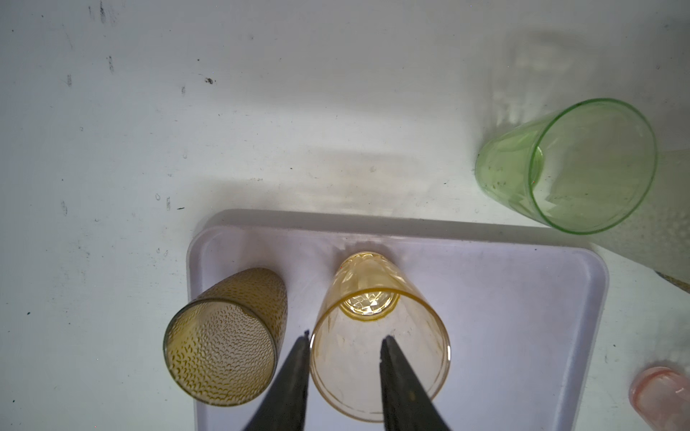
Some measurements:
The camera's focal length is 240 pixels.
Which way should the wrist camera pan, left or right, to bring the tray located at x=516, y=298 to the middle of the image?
Right
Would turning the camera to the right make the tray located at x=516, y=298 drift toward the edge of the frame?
No
